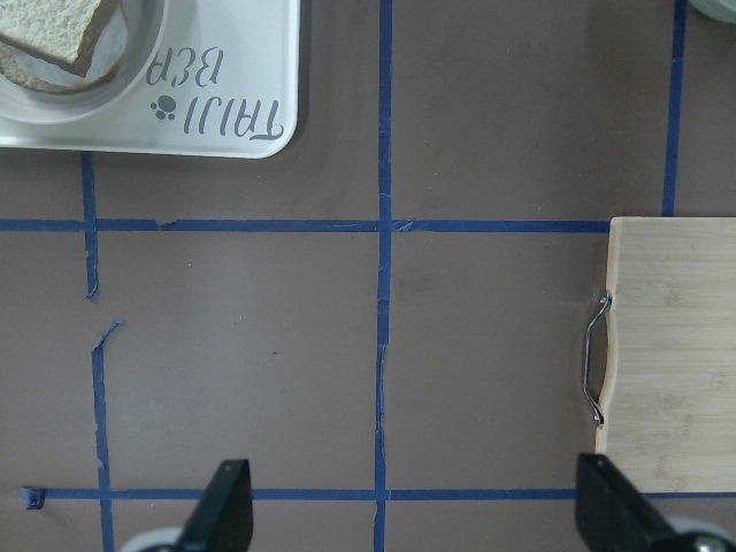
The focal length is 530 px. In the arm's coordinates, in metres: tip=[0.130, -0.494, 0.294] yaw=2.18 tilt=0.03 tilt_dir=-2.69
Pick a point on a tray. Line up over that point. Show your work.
Tray: at (230, 46)
Where the gripper would land: (384, 320)
Offset right in the image ~ -0.120 m
Offset up in the image ~ 0.226 m
Image right, in the arm's axes = (cos(yaw), sin(yaw)) = (cos(2.18), sin(2.18)) = (-0.572, 0.820)
Image up, in the arm's axes = (-sin(yaw), cos(yaw)) = (-0.820, -0.572)
Move = offset right * image right + offset up * image up = -0.120 * (-0.572, 0.820) + 0.226 * (-0.820, -0.572) = (-0.117, -0.228) m
Target = tip + move = (0.130, -0.494) + (-0.117, -0.228) = (0.013, -0.722) m
Length of the move = sqrt((-0.117)**2 + (-0.228)**2) = 0.256 m
Lined up already (within 0.02 m)? 0.256 >= 0.02, so no
